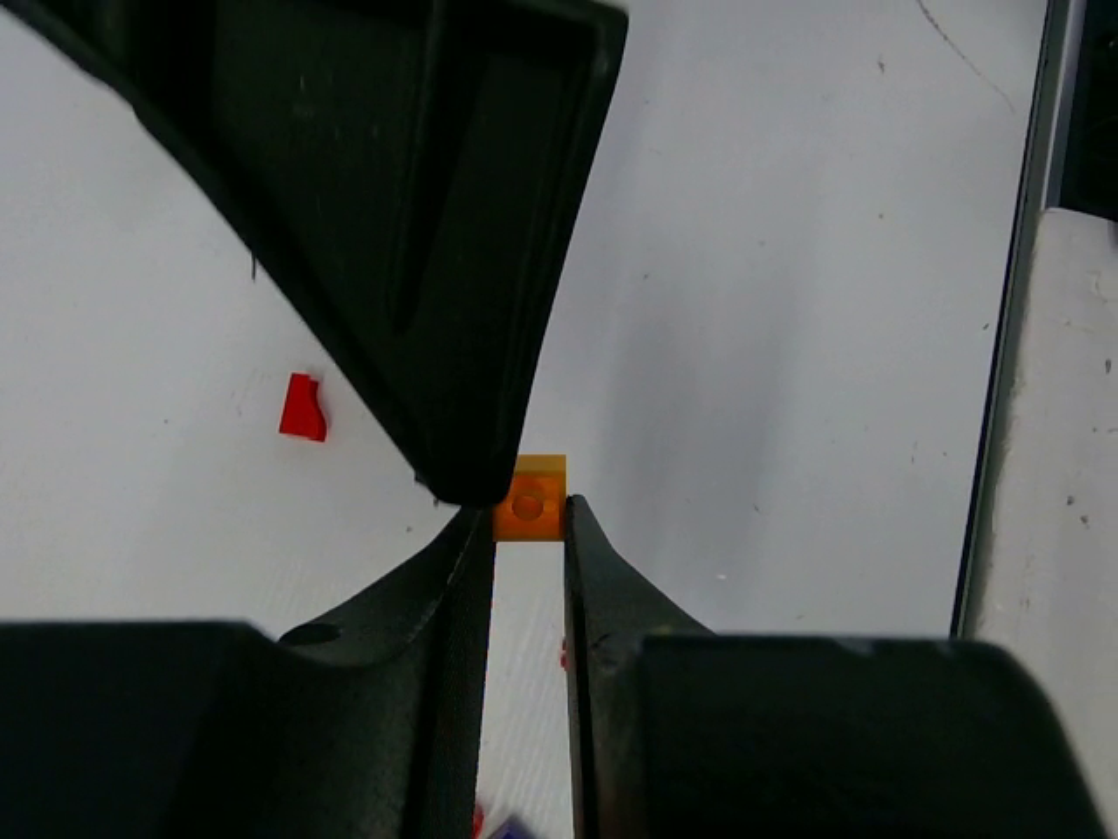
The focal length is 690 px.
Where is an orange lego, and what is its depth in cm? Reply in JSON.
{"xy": [530, 514], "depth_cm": 13.7}
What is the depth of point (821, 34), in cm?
40.2
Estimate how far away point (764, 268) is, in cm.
37.7
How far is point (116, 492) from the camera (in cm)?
35.0
